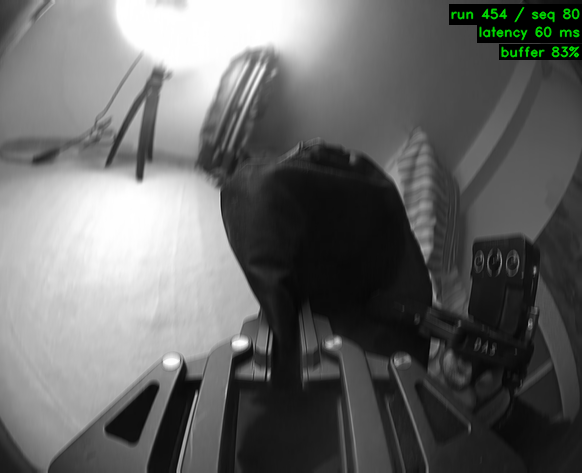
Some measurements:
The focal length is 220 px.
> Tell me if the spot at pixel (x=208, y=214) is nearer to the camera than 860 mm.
yes
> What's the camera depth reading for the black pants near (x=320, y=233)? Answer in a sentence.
The range from the camera to the black pants near (x=320, y=233) is 132 mm.
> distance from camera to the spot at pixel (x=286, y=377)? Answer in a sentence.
The camera's distance to the spot at pixel (x=286, y=377) comes out to 91 mm.
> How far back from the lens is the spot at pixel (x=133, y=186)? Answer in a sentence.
The spot at pixel (x=133, y=186) lies at roughly 298 mm from the camera.
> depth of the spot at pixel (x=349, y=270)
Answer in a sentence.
In this image, the depth of the spot at pixel (x=349, y=270) is roughly 143 mm.
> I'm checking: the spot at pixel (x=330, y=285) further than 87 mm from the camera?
yes
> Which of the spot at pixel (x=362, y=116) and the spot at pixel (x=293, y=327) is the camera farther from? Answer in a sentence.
Between the spot at pixel (x=362, y=116) and the spot at pixel (x=293, y=327), the greater distance from the camera belongs to the spot at pixel (x=362, y=116).
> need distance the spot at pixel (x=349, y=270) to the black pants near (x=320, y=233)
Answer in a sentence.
The 3D distance between the spot at pixel (x=349, y=270) and the black pants near (x=320, y=233) comes to 34 mm.
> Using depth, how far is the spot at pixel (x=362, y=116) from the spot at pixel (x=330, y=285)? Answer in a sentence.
In the real scene, the spot at pixel (x=362, y=116) and the spot at pixel (x=330, y=285) are separated by 572 mm, point to point.
